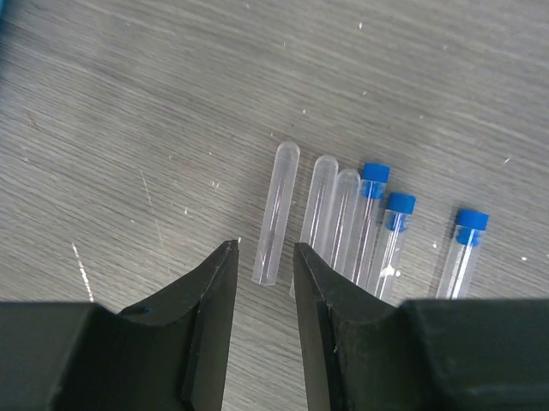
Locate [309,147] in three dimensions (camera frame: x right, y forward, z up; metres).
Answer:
(0.021, 0.182, 0.033)

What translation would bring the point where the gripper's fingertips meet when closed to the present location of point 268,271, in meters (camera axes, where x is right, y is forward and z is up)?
(0.001, 0.038, -0.017)

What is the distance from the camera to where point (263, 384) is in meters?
0.191

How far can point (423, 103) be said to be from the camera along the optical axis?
17.4 cm

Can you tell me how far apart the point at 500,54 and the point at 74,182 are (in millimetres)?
243

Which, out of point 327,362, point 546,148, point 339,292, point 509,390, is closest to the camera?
point 509,390

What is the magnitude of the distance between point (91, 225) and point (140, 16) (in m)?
0.124

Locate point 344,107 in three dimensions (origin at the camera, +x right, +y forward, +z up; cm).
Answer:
(4.0, 17.8, 5.4)

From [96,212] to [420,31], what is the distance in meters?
0.205

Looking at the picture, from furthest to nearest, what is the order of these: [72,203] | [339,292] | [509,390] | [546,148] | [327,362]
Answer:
[72,203] > [546,148] > [339,292] > [327,362] > [509,390]

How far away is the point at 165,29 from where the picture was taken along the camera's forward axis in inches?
7.38

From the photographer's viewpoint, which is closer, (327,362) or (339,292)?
(327,362)

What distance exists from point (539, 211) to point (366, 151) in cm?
9.2

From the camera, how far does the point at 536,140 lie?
168 millimetres

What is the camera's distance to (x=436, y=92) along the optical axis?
0.173 metres

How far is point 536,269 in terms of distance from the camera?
17.1cm

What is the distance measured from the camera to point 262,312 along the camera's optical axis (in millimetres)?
189

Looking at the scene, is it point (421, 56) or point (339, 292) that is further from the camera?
point (421, 56)

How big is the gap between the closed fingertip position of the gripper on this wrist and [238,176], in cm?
5.4

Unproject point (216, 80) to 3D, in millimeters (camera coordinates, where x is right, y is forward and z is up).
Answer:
(-29, 186, 71)

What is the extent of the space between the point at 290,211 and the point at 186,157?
6.6 centimetres

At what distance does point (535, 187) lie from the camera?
0.169 metres

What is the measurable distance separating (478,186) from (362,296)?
12.7 centimetres

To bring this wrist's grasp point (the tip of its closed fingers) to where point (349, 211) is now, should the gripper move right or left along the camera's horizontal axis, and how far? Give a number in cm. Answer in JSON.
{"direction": "right", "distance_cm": 4.4}

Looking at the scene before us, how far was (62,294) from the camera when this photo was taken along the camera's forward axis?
7.99 inches

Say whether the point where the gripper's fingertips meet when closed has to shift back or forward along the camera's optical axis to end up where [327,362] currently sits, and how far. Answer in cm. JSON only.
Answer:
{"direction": "back", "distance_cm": 8.7}
